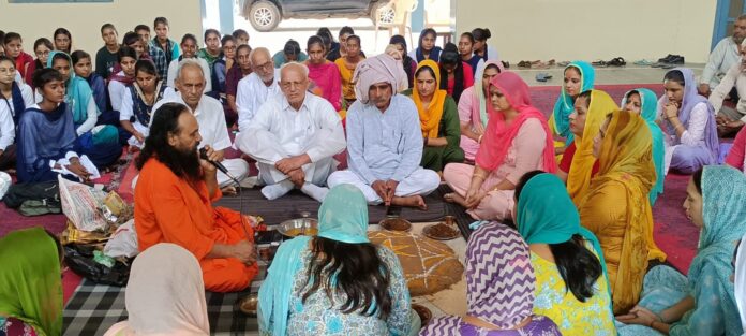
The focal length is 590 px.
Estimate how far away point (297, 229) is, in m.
3.436
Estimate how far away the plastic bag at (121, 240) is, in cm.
306.4
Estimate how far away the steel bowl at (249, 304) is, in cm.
268.6
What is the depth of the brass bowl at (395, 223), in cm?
356.2
